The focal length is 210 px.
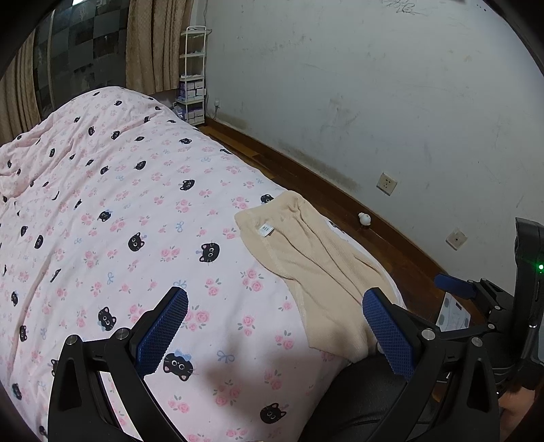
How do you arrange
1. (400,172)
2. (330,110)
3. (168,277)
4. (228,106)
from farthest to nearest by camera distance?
(228,106) → (330,110) → (400,172) → (168,277)

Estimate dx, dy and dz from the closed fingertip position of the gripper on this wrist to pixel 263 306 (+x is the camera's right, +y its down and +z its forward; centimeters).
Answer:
(-1.0, 5.7, 10.7)

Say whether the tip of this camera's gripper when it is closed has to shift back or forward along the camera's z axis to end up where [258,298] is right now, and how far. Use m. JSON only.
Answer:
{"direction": "forward", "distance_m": 0.113}

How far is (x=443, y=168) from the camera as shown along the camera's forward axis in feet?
2.14

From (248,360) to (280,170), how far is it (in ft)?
4.27

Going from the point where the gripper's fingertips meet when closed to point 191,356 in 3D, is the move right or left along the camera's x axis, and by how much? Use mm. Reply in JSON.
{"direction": "left", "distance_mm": 88}

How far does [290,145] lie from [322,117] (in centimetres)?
31.5

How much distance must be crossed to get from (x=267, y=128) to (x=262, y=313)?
1.36 m

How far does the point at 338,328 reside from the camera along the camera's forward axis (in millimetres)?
226

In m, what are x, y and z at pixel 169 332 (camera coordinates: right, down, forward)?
(-0.049, 0.048, 0.082)

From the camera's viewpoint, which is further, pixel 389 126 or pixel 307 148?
pixel 307 148

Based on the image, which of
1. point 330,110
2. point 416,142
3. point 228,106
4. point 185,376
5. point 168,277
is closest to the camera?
point 185,376

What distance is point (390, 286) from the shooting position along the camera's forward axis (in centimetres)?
27.5

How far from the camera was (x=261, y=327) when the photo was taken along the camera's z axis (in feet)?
0.72

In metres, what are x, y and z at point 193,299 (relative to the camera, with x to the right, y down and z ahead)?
(-0.095, 0.084, 0.231)

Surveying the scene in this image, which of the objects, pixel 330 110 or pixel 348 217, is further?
pixel 348 217

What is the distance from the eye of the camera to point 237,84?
1299 millimetres

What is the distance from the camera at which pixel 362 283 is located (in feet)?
0.84

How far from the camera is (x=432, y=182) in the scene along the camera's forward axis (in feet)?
2.37

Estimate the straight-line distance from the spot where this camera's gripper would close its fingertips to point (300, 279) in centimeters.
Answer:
13.1

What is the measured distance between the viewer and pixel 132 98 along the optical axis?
0.56m

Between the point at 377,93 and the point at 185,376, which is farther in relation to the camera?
the point at 377,93

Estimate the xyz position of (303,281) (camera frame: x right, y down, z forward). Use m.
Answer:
(0.039, 0.065, 0.254)

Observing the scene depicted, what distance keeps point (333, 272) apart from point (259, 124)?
137.3cm

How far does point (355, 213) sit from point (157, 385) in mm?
1176

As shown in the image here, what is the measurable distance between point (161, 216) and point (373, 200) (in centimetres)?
102.2

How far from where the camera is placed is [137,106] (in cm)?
56.5
